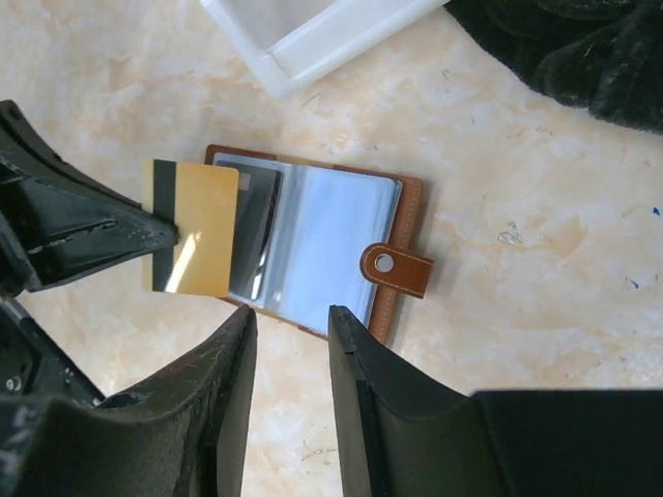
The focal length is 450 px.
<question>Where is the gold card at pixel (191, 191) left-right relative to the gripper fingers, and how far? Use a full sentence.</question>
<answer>The side offset from the fingertips to the gold card at pixel (191, 191) works out to 62 mm left.</answer>
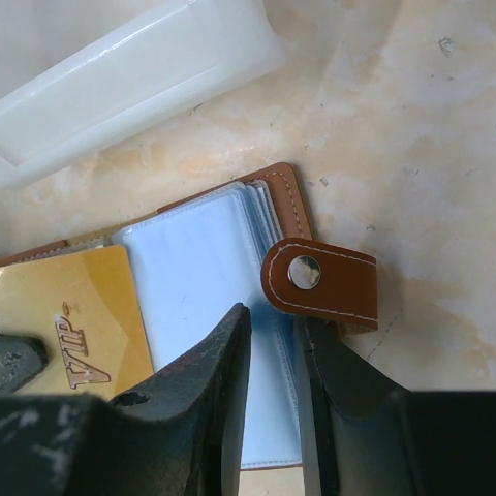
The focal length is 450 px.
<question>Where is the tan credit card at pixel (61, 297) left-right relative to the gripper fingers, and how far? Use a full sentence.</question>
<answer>The side offset from the fingertips to the tan credit card at pixel (61, 297) works out to 81 mm left.</answer>
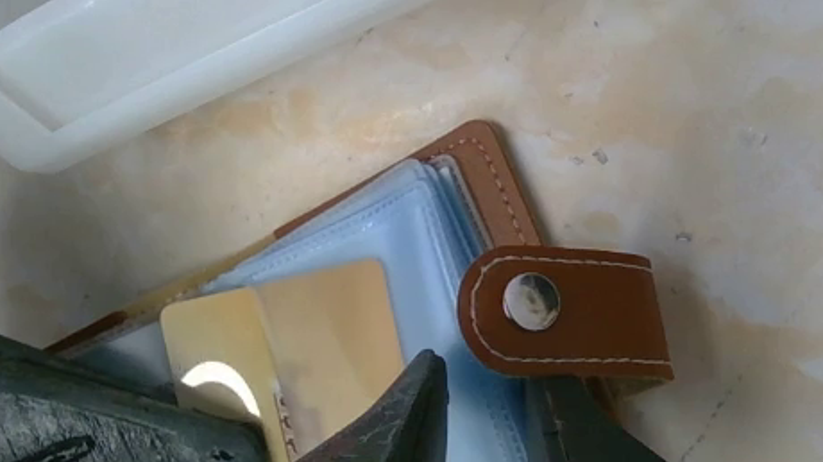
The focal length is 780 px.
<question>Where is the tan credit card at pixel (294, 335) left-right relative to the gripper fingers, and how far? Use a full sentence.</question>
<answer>The side offset from the fingertips to the tan credit card at pixel (294, 335) works out to 42 mm left.</answer>
